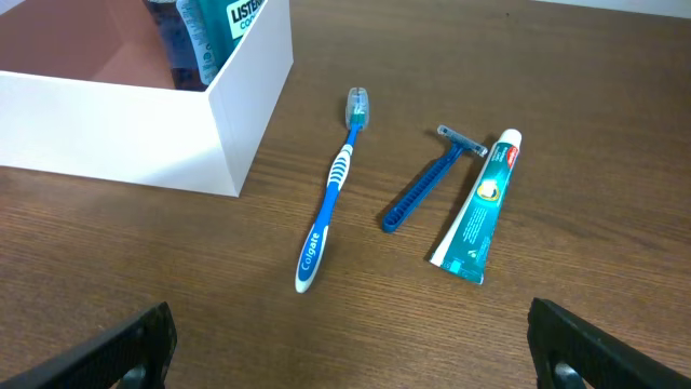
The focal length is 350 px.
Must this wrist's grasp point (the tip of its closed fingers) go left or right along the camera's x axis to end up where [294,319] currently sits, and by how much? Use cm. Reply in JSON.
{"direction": "left", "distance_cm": 2.9}

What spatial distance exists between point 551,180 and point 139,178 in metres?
0.33

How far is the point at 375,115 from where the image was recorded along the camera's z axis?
0.33 metres

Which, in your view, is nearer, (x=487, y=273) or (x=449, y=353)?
(x=449, y=353)

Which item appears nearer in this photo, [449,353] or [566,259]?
[449,353]

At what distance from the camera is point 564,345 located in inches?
3.12

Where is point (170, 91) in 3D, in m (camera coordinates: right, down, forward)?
(-0.096, -0.057, 0.195)

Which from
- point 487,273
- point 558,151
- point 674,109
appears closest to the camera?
point 487,273

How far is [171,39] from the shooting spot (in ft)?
0.92

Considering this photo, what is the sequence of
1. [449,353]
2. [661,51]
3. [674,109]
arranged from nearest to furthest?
[449,353] → [674,109] → [661,51]

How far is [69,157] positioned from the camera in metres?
0.26

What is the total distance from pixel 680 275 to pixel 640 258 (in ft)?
0.08

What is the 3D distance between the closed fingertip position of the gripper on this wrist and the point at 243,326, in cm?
13.2

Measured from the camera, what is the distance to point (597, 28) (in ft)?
1.53

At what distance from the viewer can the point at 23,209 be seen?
9.88 inches

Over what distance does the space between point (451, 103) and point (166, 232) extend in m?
0.28

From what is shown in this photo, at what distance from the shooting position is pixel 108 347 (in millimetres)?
70

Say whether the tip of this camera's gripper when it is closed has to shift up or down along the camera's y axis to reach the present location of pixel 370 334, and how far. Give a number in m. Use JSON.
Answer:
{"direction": "down", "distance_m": 0.048}

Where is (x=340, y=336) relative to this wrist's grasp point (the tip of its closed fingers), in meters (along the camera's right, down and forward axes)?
(-0.001, 0.049, 0.110)

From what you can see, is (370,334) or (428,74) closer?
(370,334)

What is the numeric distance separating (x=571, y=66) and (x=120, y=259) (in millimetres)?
488

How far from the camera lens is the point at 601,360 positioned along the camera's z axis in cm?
6.8

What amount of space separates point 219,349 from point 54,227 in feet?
0.50

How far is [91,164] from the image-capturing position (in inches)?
10.26

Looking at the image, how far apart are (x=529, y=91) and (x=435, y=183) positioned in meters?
0.19

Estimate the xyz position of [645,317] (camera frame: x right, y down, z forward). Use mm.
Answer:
(191, 78, 219)

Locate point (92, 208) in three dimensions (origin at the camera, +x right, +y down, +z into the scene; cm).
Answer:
(-18.3, 1.1, 25.4)
